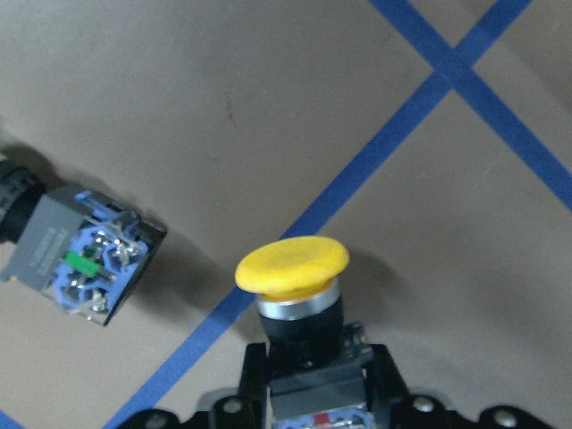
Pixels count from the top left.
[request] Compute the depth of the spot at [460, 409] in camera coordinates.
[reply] 18.4 cm
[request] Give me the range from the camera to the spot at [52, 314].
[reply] 17.2 cm
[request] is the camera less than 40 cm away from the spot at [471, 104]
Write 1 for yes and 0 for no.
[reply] 1
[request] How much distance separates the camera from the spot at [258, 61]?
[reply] 15.5 cm
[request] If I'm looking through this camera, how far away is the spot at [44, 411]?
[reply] 18.0 cm
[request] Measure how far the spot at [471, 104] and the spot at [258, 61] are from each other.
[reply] 8.3 cm
